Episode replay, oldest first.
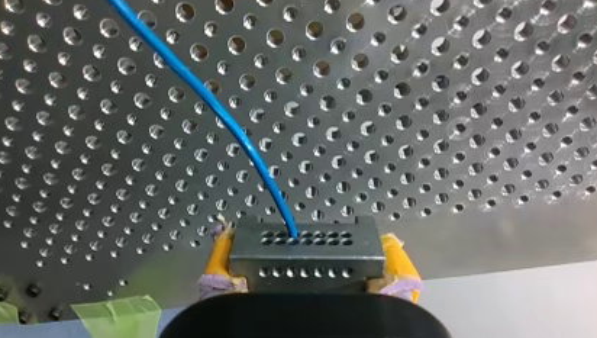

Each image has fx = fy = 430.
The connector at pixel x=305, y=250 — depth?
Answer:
12.4 cm.
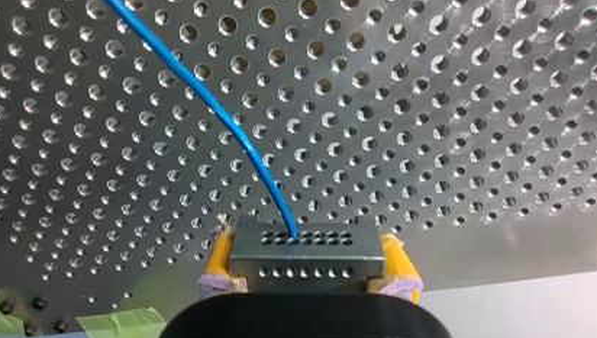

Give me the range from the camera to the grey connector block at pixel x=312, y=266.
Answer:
12.6 cm.
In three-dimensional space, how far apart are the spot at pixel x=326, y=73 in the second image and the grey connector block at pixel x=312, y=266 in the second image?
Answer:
12.9 cm.
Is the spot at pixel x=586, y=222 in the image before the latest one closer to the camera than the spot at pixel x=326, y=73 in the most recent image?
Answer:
No.
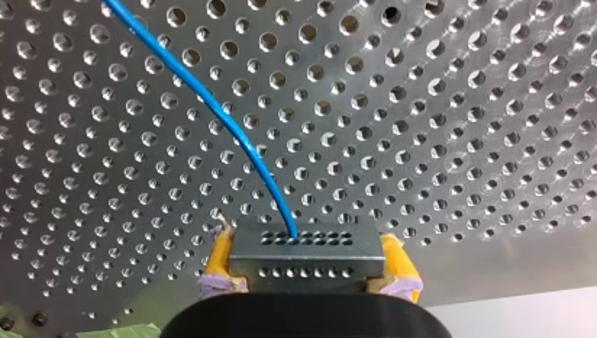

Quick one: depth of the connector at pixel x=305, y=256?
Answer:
12.5 cm.
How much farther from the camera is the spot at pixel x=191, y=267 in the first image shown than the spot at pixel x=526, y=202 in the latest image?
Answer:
5.0 cm.
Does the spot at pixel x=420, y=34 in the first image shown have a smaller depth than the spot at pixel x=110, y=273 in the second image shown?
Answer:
Yes.
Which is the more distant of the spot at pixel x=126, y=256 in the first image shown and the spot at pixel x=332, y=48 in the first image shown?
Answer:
The spot at pixel x=126, y=256 in the first image shown.
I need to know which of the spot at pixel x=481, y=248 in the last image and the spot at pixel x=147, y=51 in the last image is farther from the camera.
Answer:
The spot at pixel x=481, y=248 in the last image.
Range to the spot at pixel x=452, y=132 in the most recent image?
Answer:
24.5 cm.
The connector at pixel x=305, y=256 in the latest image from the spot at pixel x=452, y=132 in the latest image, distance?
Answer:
15.4 cm.
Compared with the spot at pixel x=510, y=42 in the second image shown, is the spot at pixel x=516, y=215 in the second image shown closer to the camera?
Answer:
No.
